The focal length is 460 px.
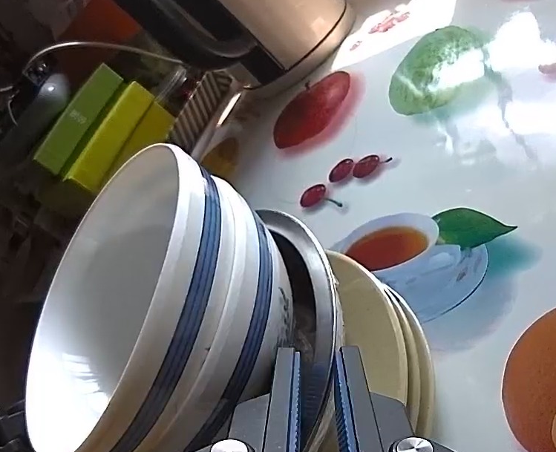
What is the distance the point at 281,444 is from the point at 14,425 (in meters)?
0.13

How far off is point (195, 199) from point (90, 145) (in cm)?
44.0

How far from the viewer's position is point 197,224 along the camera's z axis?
4.41 inches

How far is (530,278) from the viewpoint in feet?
0.54

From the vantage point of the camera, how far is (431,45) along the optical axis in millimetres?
303

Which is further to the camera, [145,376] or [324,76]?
[324,76]

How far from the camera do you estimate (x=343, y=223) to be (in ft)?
0.87

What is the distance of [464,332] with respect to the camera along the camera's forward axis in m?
0.17

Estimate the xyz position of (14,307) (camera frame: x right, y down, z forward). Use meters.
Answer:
(-0.632, 0.188, 0.947)

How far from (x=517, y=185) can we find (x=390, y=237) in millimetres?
72

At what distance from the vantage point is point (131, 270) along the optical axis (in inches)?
7.06

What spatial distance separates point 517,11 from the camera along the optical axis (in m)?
0.26

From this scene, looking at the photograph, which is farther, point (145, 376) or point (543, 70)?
point (543, 70)

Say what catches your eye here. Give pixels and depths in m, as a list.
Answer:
- bowls [159,324]: 0.097 m

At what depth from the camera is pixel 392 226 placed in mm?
237

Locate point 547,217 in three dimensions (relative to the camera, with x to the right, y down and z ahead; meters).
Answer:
(0.116, -0.005, 0.172)

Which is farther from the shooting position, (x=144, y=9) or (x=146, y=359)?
(x=144, y=9)

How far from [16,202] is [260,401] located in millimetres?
931
